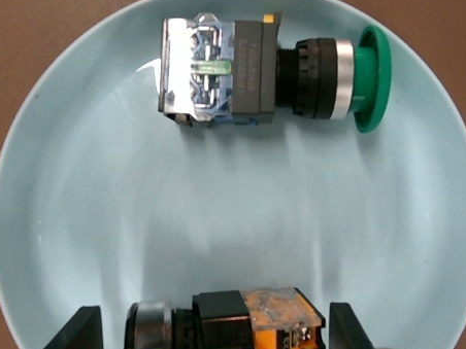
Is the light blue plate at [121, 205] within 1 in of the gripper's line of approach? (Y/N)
N

